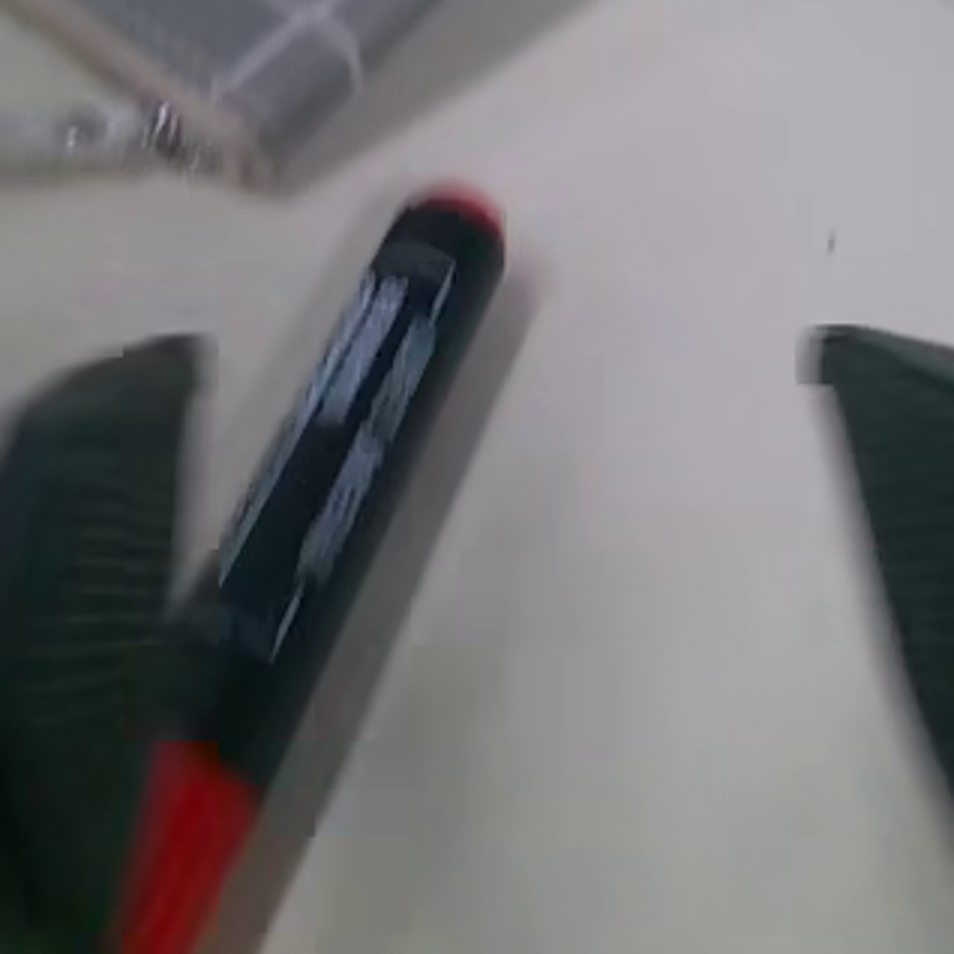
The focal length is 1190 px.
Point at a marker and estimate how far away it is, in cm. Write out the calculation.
Pixel: (268, 610)
Opposite edges: (207, 573), (338, 632)
Size in the image = √((338 - 207)² + (632 - 573)²) = 144 px
Actual size ≈ 1.7 cm
Distance = focal length × actual size / size in the image = 1190 × 1.7 / 144 = 14.0 cm
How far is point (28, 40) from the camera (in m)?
0.199
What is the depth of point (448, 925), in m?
0.130
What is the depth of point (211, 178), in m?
0.189
